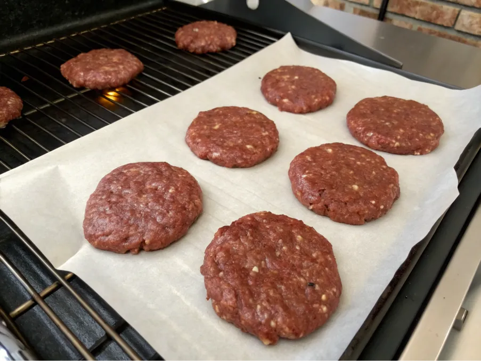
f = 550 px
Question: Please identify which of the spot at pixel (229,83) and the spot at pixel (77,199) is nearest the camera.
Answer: the spot at pixel (77,199)

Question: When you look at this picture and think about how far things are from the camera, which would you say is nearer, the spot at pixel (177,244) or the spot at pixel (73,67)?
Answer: the spot at pixel (177,244)

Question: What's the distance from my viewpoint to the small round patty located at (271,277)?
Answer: 38.2 centimeters

